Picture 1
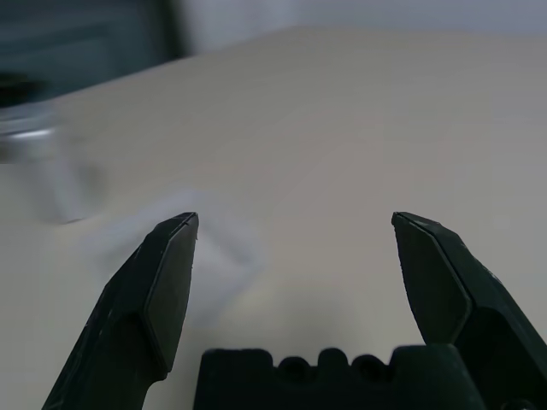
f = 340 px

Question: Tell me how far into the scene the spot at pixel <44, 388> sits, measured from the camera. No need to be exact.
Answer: ~221 mm.

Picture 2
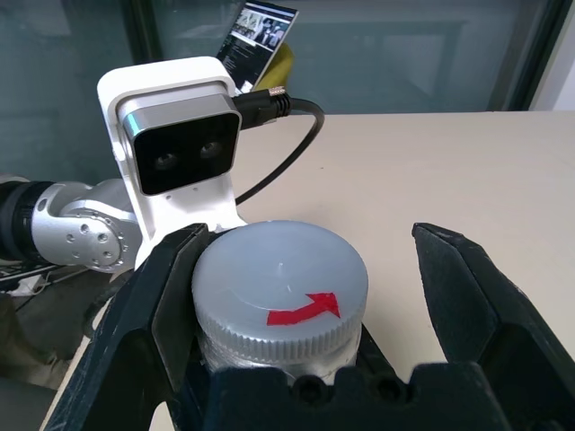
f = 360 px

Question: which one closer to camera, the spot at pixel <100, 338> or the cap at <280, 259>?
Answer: The spot at pixel <100, 338>.

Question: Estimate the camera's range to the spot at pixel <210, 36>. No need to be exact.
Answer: ~1048 mm.

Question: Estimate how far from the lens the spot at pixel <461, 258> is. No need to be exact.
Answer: ~94 mm.

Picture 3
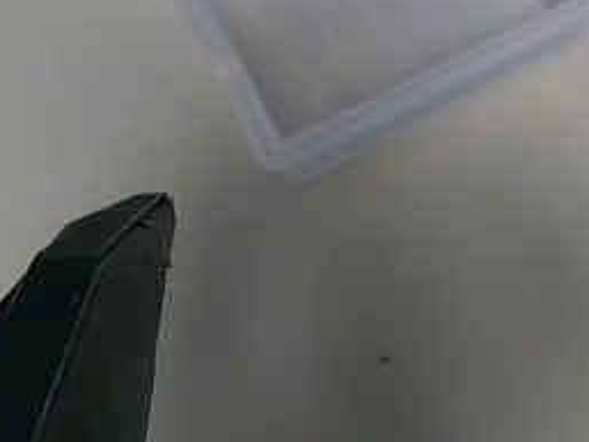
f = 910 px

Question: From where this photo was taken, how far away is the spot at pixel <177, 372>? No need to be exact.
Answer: ~201 mm.

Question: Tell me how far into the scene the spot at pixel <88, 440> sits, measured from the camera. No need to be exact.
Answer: ~93 mm.

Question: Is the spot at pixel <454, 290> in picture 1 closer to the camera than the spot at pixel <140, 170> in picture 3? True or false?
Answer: True.

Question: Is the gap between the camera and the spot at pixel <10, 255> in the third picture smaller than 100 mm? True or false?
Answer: False.

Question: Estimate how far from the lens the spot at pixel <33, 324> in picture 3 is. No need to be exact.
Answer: ~94 mm.

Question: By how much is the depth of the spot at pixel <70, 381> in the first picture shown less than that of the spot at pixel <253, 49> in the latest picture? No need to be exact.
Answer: 173 mm.

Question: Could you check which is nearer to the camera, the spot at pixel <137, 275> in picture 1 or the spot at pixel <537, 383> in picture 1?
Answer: The spot at pixel <537, 383> in picture 1.

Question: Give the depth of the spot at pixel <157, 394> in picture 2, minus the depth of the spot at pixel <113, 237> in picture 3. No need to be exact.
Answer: -29 mm.

